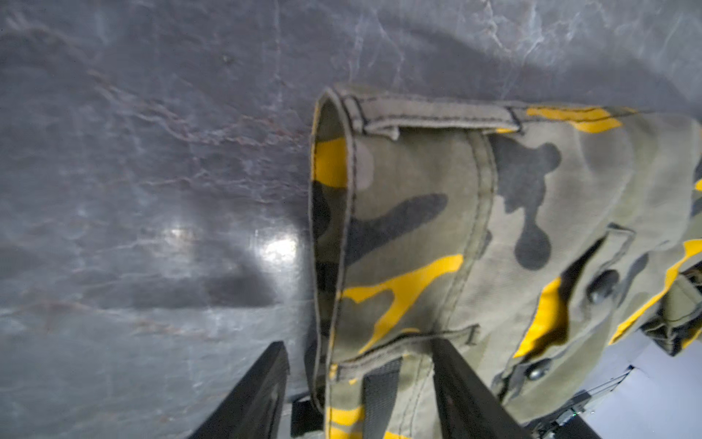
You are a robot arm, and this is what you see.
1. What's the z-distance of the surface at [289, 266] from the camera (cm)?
10.4
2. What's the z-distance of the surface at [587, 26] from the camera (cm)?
10.7
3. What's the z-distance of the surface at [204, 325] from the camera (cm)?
10.1
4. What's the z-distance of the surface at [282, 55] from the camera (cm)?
7.2
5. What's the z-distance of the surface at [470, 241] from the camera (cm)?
8.4
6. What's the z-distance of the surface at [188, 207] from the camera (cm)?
8.0
